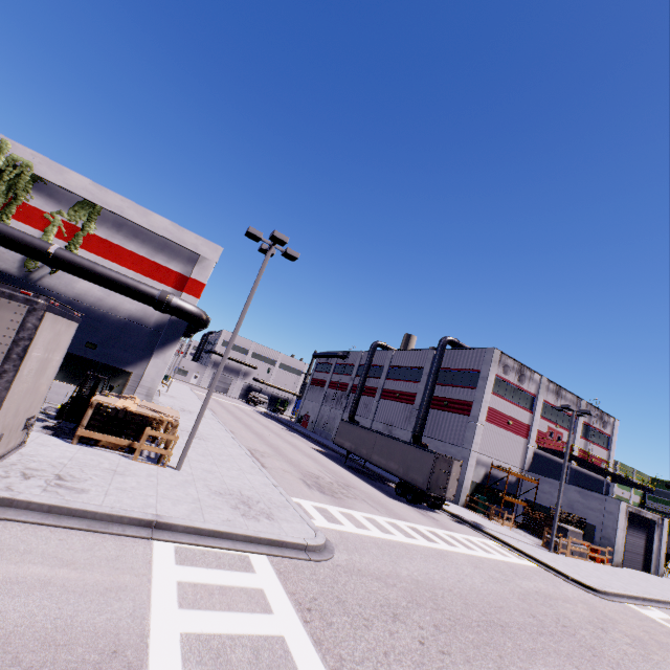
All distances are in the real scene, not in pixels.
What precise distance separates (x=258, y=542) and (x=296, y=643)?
3495 mm

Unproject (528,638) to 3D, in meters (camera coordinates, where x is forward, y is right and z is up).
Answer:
(9.47, 5.46, -8.57)

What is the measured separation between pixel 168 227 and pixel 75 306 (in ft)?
20.4

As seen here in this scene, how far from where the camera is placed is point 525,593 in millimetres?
13242

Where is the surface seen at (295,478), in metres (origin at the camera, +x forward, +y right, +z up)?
(19.11, -2.24, -8.21)

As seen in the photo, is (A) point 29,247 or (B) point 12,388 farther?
(A) point 29,247

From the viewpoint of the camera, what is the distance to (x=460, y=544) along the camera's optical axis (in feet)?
56.4

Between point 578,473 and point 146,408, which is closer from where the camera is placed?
point 146,408

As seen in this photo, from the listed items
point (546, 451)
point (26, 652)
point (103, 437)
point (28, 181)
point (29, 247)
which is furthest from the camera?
point (546, 451)

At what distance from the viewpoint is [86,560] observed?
249 inches

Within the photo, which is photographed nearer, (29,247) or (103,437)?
(103,437)

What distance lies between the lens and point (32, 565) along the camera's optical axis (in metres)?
5.72

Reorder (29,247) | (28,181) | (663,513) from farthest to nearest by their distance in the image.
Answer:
(663,513) → (28,181) → (29,247)

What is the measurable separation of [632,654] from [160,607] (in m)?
14.8

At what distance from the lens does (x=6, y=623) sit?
179 inches

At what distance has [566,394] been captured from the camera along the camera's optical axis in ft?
125

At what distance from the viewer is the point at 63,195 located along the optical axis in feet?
55.8

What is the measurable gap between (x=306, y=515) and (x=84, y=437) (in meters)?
8.36

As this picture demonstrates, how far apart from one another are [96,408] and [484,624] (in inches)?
565

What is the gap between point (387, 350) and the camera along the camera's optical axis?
47938mm

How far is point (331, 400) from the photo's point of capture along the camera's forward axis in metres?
56.7

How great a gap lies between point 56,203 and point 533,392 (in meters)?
41.6

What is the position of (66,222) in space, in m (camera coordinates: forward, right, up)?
(17.02, -13.64, 5.72)
